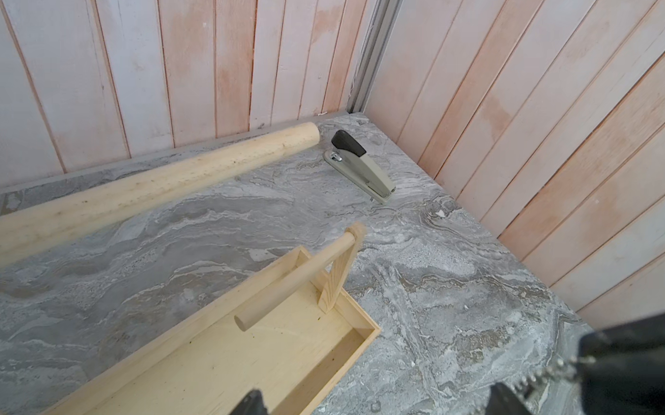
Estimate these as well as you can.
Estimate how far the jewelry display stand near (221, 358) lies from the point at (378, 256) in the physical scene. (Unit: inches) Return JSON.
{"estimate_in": 10.0}

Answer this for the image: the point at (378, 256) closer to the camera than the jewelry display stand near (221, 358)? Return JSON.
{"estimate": false}

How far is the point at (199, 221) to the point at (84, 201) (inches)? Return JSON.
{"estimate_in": 12.3}

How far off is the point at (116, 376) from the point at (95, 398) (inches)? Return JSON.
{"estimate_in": 0.9}

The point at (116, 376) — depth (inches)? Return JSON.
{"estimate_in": 12.3}

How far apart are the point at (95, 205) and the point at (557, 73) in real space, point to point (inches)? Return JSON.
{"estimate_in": 24.4}

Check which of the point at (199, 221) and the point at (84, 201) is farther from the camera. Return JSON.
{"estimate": "point at (199, 221)"}

